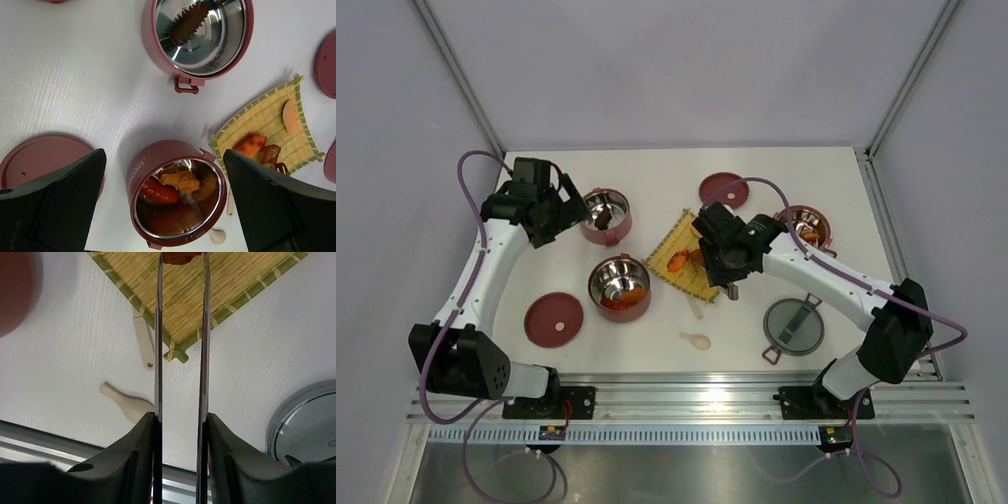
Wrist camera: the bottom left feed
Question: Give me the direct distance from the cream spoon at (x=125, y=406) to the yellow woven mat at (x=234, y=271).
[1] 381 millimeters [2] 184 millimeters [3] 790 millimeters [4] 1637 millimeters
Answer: [2] 184 millimeters

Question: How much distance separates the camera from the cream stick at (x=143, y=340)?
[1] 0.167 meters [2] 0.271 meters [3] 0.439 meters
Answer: [2] 0.271 meters

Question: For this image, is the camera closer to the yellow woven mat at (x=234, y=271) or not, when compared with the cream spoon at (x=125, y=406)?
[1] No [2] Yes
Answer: [2] Yes

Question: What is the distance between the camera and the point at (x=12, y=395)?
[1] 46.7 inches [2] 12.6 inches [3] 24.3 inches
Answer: [2] 12.6 inches

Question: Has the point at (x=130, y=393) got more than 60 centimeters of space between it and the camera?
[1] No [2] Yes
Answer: [1] No

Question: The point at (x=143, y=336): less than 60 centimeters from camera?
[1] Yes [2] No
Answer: [1] Yes

